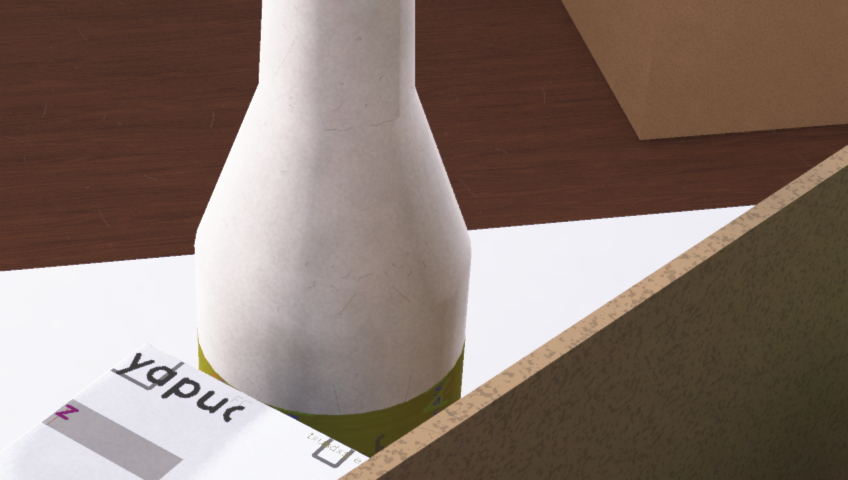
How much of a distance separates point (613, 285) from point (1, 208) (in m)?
1.157

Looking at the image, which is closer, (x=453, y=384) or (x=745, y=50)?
(x=453, y=384)

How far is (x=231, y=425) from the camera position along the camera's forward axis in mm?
349

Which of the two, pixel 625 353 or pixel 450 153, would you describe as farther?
pixel 450 153

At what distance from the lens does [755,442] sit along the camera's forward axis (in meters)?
0.394

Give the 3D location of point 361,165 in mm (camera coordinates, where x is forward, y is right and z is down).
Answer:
(353, -12, -15)

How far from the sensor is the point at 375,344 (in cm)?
36.6

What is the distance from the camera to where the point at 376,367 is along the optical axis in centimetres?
37.0

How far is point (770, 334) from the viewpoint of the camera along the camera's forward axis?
1.223 ft

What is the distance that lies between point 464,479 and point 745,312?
0.275 feet

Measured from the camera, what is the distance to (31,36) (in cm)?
192.6

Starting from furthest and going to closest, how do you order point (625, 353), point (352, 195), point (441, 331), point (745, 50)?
point (745, 50), point (441, 331), point (352, 195), point (625, 353)

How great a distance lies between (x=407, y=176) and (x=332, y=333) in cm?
3.6

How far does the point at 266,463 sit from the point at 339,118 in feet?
0.225

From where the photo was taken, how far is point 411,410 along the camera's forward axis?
383mm

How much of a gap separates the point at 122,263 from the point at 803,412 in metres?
0.275

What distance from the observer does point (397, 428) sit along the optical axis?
1.258ft

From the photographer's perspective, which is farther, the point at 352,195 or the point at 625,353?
the point at 352,195

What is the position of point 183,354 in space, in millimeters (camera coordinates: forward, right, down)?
(567, -77, 36)

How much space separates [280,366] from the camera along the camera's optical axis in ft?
1.213

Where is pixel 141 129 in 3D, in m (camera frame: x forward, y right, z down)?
(1.788, -0.284, -0.111)

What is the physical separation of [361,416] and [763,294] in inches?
3.45

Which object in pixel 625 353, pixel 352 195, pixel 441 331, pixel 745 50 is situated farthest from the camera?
pixel 745 50
